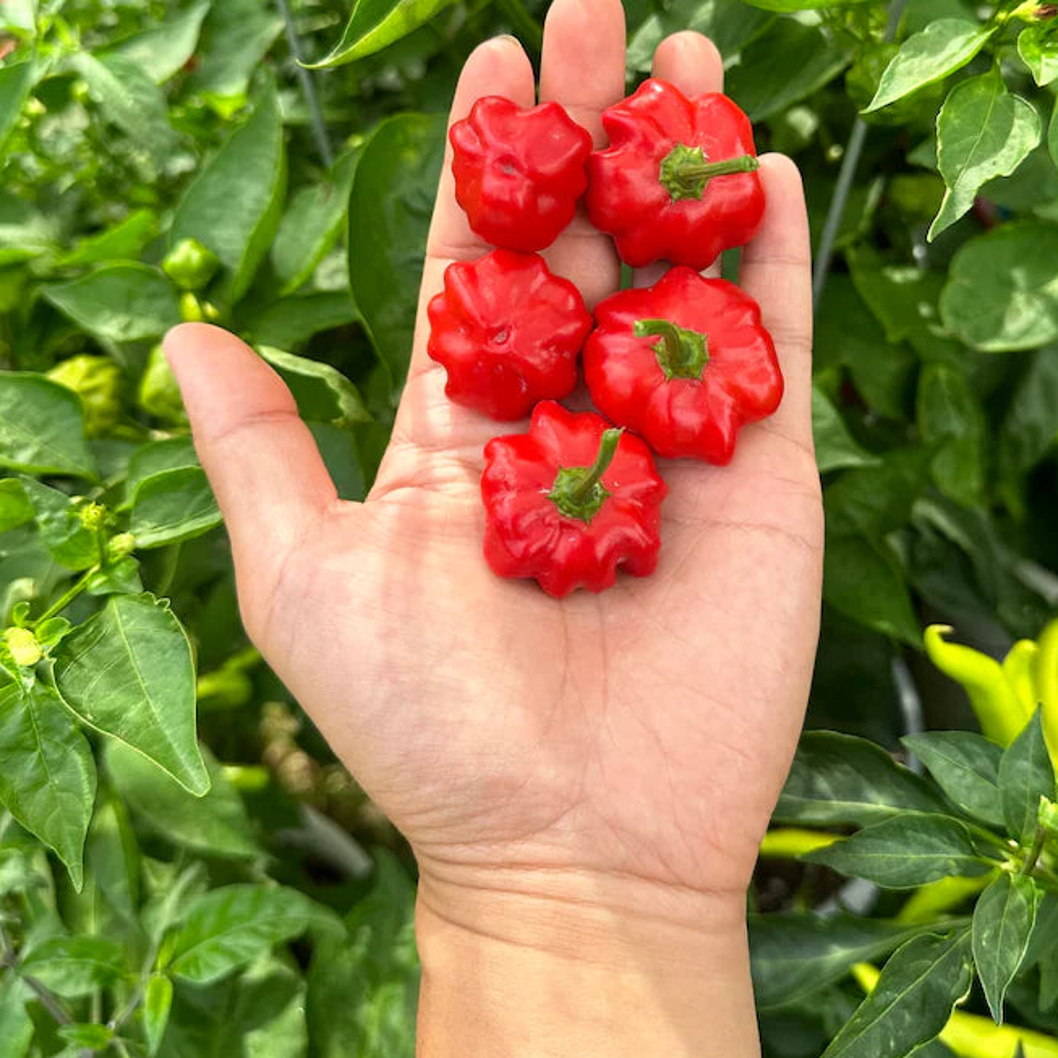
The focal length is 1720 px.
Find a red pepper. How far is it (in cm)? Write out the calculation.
Location: (684, 365)
Edge pixels: (595, 319), (775, 409)
Apparent span = √((775 − 595)² + (409 − 319)²) = 201 px
Real span ≈ 4.4 cm
Distance from the camera = focal length × real span / apparent span = 1720 × 4.4 / 201 = 37.7 cm
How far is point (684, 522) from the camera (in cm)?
37.6
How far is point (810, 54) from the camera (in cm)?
37.9
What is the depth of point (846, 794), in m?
0.358
